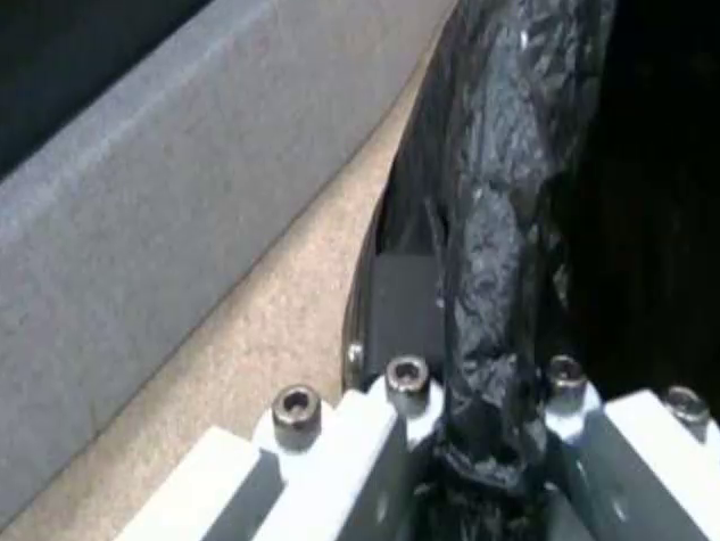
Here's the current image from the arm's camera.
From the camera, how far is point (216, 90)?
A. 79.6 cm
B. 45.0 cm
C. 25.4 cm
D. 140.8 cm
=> B
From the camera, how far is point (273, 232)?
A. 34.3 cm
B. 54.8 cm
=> B
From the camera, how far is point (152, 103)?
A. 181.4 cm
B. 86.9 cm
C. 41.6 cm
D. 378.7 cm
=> C
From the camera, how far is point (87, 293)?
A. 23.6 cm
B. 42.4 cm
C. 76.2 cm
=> B
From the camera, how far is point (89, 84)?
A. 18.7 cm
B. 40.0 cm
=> B
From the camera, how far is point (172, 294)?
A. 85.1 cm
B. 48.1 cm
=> B
